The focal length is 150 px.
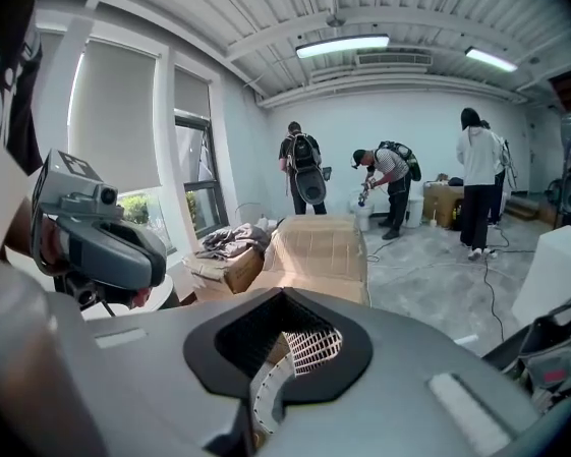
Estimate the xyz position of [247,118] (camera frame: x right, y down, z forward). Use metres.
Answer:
(-0.611, -1.743, 2.064)

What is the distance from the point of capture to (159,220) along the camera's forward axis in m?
1.316

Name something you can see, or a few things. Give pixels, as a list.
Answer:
- basket [316,346]

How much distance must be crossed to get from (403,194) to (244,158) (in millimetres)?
2261

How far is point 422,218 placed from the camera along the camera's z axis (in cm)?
217.1

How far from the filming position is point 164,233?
1.373m

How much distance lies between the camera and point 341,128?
236.9cm

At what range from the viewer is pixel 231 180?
1.863m

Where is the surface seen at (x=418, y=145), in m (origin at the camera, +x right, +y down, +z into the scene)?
(2.416, -1.449, 1.995)

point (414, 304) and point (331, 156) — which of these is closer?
point (414, 304)

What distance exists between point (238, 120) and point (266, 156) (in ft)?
2.902

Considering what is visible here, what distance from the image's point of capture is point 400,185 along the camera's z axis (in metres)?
1.649

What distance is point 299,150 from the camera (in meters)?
1.588

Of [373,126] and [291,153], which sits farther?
[373,126]

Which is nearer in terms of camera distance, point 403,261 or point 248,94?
point 403,261

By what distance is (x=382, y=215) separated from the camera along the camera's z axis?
2.675m

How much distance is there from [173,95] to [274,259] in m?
1.691

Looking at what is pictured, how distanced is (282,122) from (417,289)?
10.761 ft
